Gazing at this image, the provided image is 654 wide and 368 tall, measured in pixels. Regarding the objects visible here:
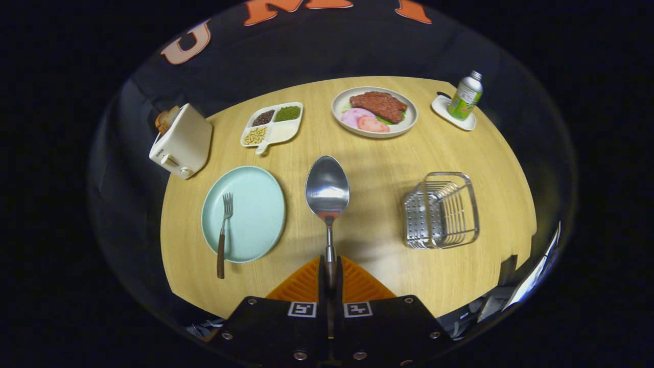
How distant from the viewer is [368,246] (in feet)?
0.83

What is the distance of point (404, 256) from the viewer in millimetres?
235

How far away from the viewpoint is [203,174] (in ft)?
1.23

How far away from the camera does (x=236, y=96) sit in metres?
0.55

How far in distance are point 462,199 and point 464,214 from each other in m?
0.03

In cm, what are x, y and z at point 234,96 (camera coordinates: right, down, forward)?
(-44.0, -49.1, 54.6)

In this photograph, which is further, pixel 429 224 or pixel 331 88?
pixel 331 88

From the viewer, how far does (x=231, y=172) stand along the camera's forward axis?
316 millimetres

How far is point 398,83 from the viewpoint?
424 millimetres

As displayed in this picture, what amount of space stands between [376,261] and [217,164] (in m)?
0.46

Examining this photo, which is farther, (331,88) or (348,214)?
(331,88)

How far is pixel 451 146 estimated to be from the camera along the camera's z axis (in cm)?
29.9

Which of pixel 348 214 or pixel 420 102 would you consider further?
pixel 420 102

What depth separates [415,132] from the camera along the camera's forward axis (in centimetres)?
32.8

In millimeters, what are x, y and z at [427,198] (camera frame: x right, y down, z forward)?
(108, 10, 168)

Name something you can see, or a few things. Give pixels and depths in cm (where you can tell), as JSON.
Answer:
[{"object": "toaster", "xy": [182, 140]}, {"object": "fork", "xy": [224, 229], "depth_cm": 27.2}, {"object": "wire cutlery holder", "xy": [442, 209]}, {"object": "light blue plate", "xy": [255, 204], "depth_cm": 30.1}, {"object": "spoon", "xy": [327, 190], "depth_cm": 14.9}, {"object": "worktop", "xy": [378, 174], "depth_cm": 29.9}]

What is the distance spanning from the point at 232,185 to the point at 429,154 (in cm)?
43.1

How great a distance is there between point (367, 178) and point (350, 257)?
0.16m
